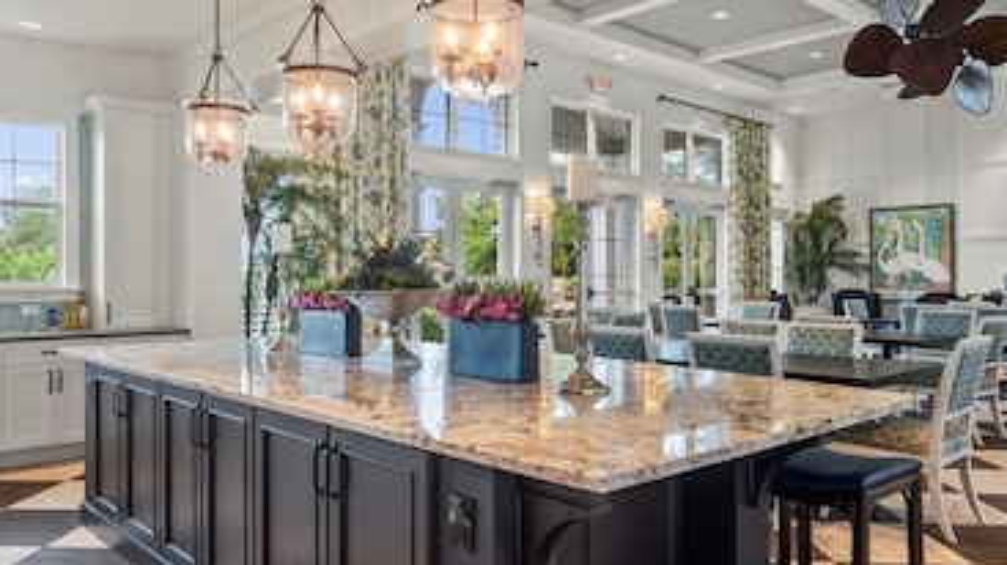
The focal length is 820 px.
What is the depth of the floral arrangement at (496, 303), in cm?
280.1
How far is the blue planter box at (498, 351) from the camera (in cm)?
279.3
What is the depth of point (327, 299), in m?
3.662
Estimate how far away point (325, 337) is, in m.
3.610
